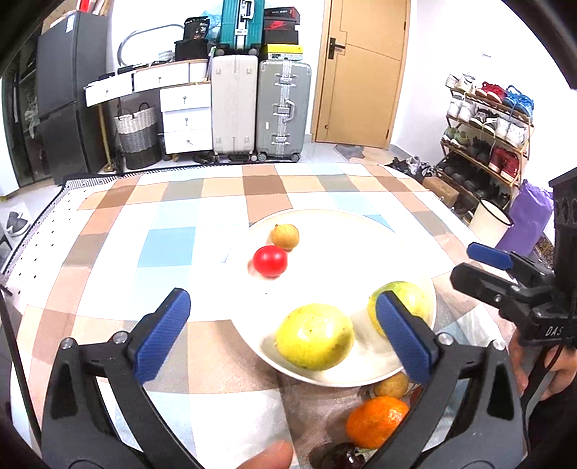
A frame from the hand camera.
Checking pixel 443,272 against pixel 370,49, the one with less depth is pixel 443,272.
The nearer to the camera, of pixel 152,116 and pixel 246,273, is pixel 246,273.
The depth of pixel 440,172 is 1.5 m.
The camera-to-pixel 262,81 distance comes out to 1.4 m.
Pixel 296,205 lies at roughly 0.4 m from the camera.
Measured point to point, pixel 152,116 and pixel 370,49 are 2.4 m apart.
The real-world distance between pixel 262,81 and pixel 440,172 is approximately 1.6 m.
